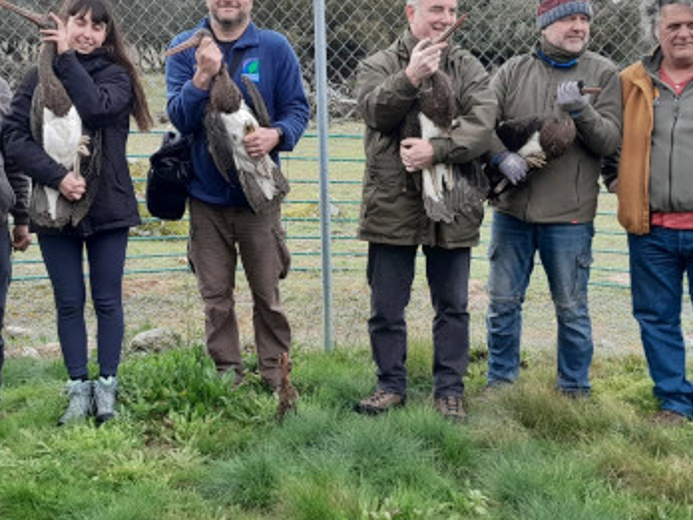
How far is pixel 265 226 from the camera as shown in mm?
5436

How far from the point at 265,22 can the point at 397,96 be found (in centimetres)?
209

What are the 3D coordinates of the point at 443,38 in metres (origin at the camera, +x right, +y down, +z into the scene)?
(0.47, -1.07, 4.93)

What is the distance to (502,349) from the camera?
18.9 ft

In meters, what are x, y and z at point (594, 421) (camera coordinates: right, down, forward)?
(1.25, 0.81, 5.13)

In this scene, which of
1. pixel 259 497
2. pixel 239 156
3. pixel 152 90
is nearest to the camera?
pixel 259 497

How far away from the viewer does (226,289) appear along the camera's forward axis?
5560 millimetres

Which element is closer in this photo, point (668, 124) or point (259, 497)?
point (259, 497)

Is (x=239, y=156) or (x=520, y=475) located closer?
(x=520, y=475)

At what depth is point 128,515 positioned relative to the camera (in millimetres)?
3957

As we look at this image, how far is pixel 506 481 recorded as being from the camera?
4.31 metres

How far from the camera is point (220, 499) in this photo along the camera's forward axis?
429 centimetres

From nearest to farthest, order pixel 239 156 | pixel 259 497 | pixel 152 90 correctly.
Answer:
1. pixel 259 497
2. pixel 239 156
3. pixel 152 90

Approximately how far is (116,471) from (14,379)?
192 centimetres

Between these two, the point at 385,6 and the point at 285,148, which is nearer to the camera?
the point at 285,148

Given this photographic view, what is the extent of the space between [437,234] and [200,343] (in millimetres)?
1938

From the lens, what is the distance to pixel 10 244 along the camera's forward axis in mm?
5616

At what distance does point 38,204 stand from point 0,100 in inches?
27.7

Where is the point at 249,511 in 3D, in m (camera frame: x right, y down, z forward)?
(-0.40, 1.04, 4.19)

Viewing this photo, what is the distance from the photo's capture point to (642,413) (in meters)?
5.65

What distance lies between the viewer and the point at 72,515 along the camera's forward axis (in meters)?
4.17

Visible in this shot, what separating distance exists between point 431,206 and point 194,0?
2.45 metres

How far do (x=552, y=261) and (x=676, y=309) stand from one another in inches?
28.2
